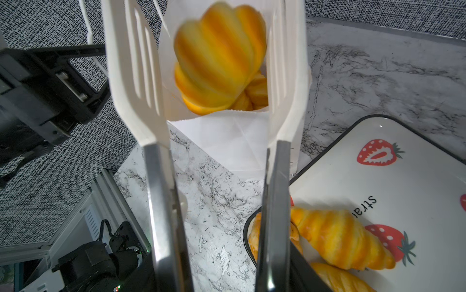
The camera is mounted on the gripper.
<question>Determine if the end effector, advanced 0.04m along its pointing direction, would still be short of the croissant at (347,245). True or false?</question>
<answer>true</answer>
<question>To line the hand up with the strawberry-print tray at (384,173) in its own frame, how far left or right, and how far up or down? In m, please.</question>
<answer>right: 0.27 / down: 0.09</answer>
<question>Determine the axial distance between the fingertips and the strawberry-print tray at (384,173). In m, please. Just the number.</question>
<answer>0.17</answer>
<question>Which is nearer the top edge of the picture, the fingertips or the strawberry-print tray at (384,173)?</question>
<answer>the strawberry-print tray at (384,173)</answer>
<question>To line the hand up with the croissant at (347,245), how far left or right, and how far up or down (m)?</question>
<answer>right: 0.17 / down: 0.14</answer>
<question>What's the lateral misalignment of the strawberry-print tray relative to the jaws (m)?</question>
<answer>right: 0.27</answer>
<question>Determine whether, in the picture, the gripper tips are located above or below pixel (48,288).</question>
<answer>above</answer>
